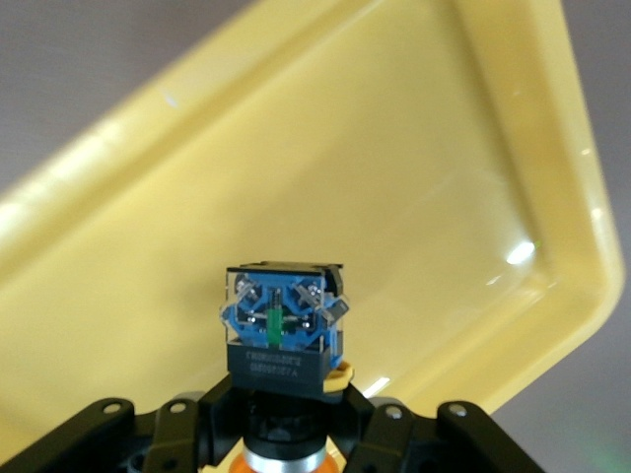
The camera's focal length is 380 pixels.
Query: Work out how far the spot at pixel (x=152, y=59) is from the camera's viewpoint. Measure in m.
Result: 0.150 m
Query: Say the depth of the yellow-capped button at (x=281, y=341). Measure in m.
Result: 0.116 m
Query: Can you tell how far the spot at pixel (x=78, y=80) is from the camera? Measure in m.
Result: 0.146 m
Query: Find the depth of the yellow tray at (x=414, y=196). Measure in m.
Result: 0.205 m
Query: What's the range from the camera to the spot at pixel (x=602, y=326)? Measure in m.
Result: 0.296 m
